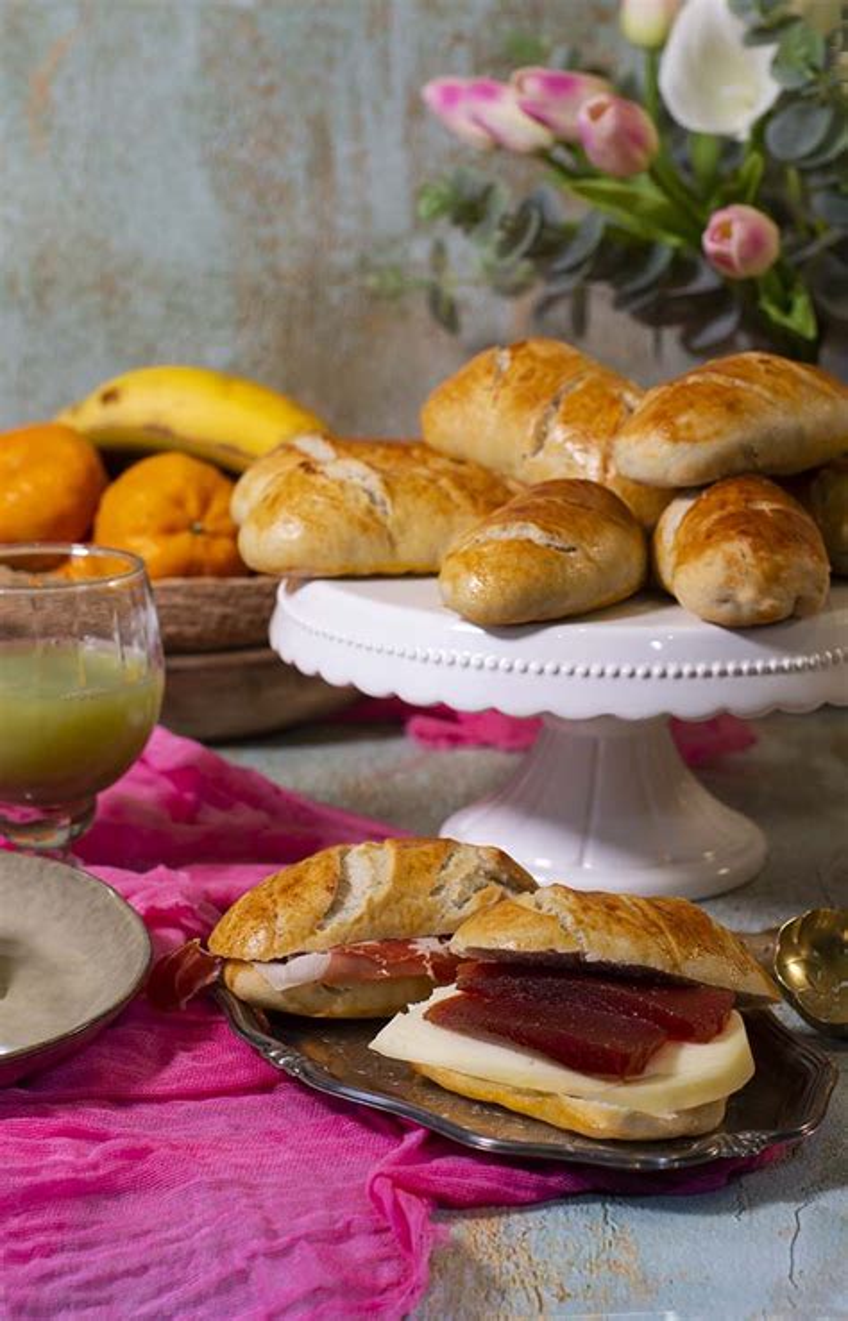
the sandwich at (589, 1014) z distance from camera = 38 inches.
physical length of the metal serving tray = 9 inches.
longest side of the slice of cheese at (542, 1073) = 5 inches.
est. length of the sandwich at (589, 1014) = 5 inches.
